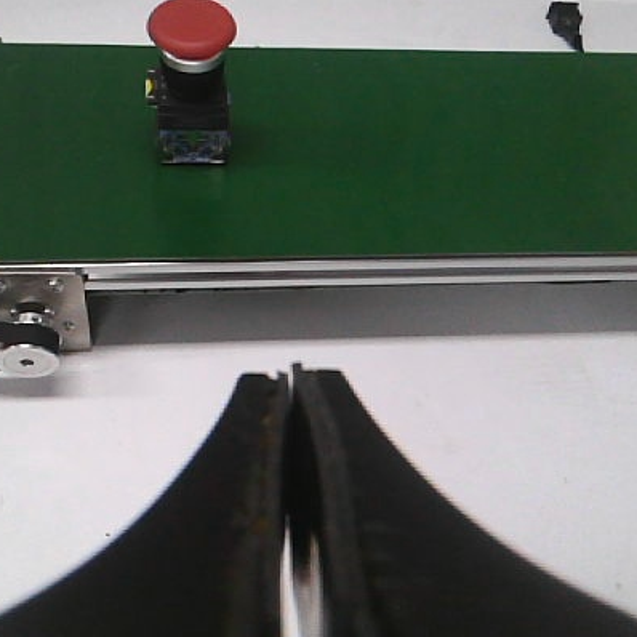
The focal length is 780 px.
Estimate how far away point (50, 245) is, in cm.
34.9
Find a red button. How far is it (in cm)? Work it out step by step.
Location: (194, 29)
Edges: (148, 28), (236, 28)
Span in the image = 236 - 148 = 88 px
Real span ≈ 3.7 cm
Depth = focal length × real span / span in the image = 780 × 3.7 / 88 = 32.8 cm
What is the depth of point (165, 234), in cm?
35.9
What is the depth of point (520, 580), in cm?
6.6
